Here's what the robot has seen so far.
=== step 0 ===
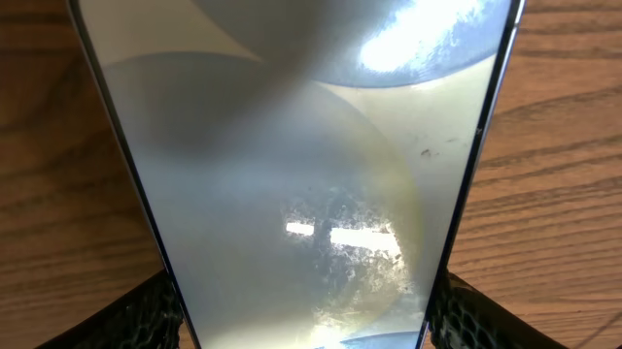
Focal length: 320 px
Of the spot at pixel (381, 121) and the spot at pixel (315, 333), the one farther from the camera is the spot at pixel (315, 333).
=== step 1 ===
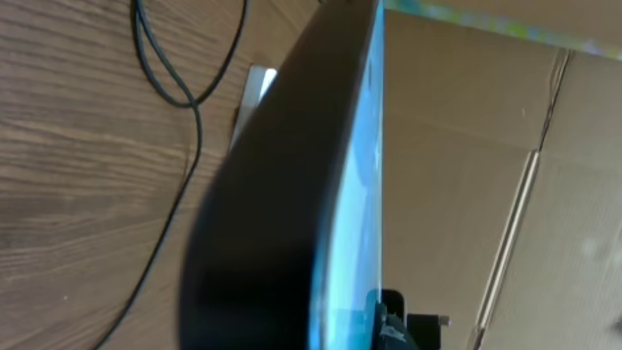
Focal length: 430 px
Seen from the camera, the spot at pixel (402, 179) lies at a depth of 35.7 inches.
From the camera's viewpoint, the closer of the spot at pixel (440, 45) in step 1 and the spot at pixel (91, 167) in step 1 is the spot at pixel (91, 167) in step 1.
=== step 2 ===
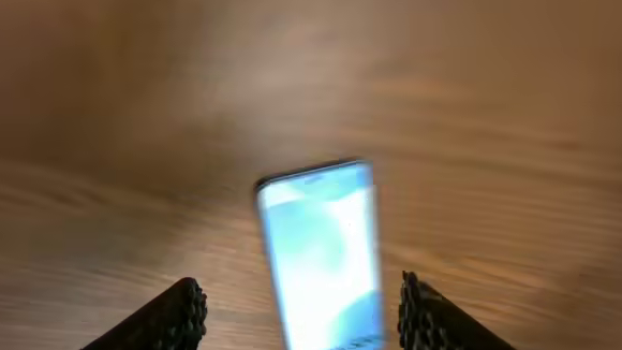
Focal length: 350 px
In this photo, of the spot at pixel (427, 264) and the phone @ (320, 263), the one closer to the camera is the phone @ (320, 263).
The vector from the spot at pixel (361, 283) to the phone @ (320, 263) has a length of 1.4 inches.
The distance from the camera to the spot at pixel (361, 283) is 9.8 inches.
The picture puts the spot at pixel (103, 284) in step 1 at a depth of 16.4 inches.
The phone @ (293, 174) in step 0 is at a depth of 2.8 inches.
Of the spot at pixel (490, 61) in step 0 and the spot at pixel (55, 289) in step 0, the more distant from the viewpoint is the spot at pixel (55, 289) in step 0.
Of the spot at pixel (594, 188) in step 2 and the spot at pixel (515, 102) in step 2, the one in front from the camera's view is the spot at pixel (515, 102) in step 2.
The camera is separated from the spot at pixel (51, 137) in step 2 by 7.1 inches.
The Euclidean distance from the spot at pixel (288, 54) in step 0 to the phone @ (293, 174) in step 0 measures 1.0 inches.
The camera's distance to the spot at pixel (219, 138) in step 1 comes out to 21.3 inches.
